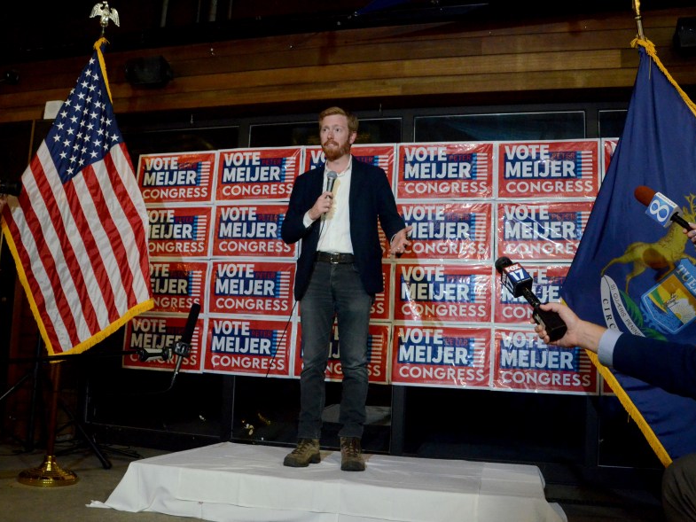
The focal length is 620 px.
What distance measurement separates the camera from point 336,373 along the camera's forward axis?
4027mm

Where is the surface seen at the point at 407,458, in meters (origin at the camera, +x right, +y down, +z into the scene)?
(0.34, 1.12, 3.51)

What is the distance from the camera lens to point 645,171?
317 cm

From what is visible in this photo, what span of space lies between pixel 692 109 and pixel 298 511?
111 inches

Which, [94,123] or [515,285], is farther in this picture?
[94,123]

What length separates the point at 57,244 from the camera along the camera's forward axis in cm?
385

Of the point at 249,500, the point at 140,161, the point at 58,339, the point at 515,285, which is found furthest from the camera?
the point at 140,161

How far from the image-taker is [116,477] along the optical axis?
363 cm

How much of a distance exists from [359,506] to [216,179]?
2592 mm

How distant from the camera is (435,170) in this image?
13.3 feet

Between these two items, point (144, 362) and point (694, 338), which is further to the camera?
point (144, 362)

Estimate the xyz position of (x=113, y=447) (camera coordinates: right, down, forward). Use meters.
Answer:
(-1.68, 1.33, 4.40)

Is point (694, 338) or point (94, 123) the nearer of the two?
point (694, 338)

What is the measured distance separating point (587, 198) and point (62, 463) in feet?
12.1

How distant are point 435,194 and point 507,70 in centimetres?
92

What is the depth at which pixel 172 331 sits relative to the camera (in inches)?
172

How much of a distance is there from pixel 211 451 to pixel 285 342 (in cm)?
92

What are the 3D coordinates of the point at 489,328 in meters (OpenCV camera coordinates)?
(0.88, 0.42, 3.85)

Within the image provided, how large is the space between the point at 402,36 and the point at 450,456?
2843 millimetres

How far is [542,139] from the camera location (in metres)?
4.08

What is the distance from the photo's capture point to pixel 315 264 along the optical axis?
338 centimetres

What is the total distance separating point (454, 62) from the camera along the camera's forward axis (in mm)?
4097

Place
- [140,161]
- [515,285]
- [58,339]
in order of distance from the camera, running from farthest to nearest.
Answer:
[140,161] > [58,339] > [515,285]
